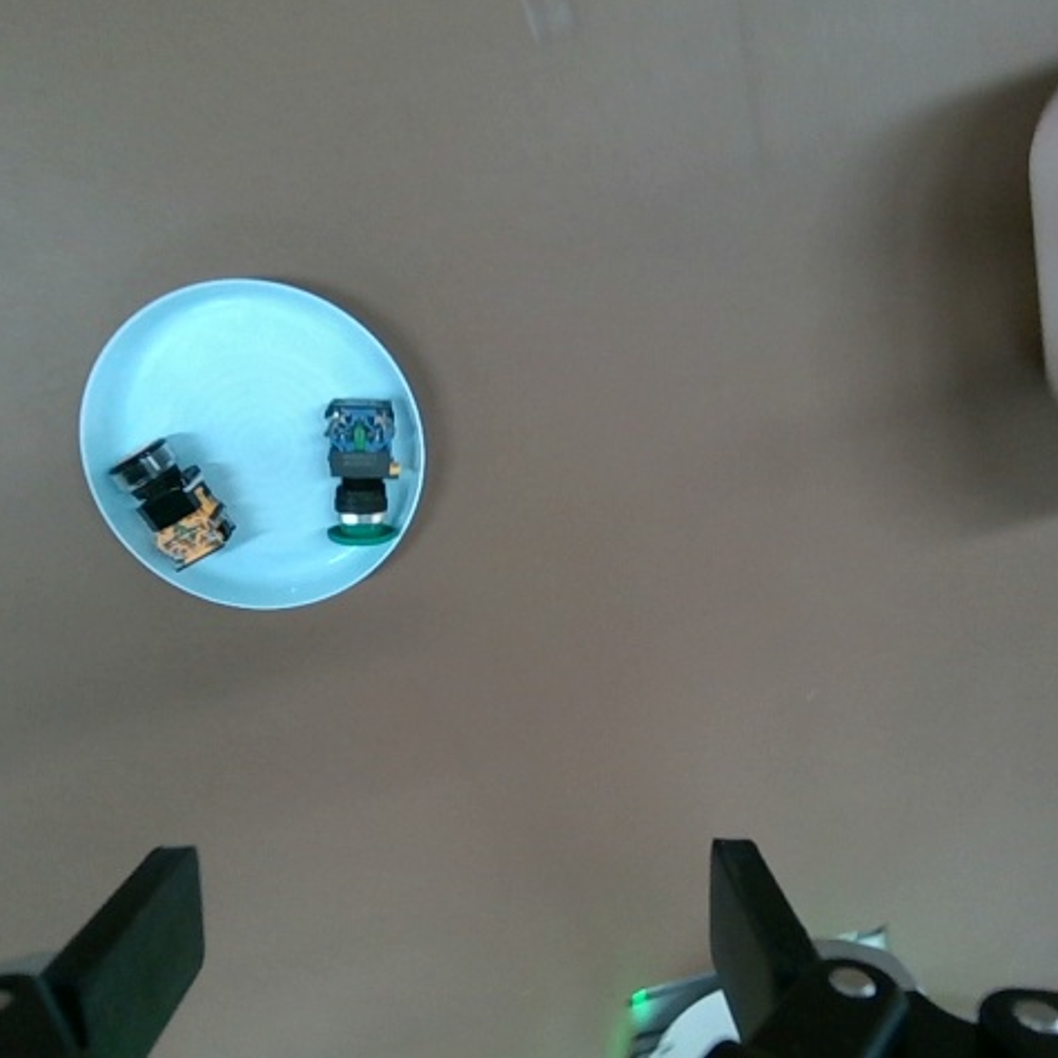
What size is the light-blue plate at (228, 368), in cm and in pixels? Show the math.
Real size ≈ 18.3 cm
Edge pixels: (81, 445), (422, 445)
Apparent size = 422 − 81 = 341 px
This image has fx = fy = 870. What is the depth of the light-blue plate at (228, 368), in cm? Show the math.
Distance from the camera = focal length × real size / apparent size = 870 × 18.3 / 341 = 46.7 cm
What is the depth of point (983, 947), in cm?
65.0
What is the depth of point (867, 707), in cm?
57.2
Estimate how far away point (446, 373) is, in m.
0.48
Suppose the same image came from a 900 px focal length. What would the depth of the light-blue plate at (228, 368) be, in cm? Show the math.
Distance from the camera = focal length × real size / apparent size = 900 × 18.3 / 341 = 48.3 cm
